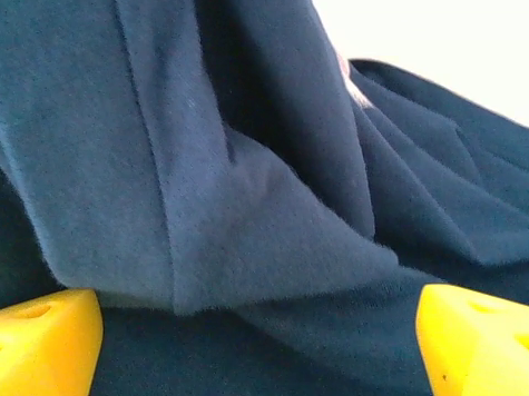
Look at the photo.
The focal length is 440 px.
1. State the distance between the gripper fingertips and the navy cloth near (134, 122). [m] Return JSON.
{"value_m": 0.048}
